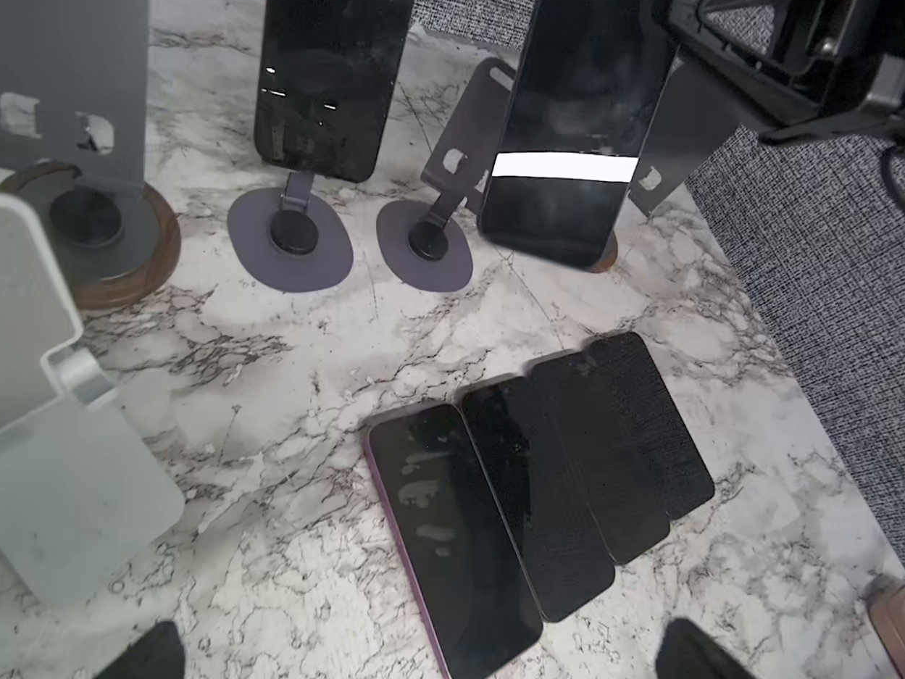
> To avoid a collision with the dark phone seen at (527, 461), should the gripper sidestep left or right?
left
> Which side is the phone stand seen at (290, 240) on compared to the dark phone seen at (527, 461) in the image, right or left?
left
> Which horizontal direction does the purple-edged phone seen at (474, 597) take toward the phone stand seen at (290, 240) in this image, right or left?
left
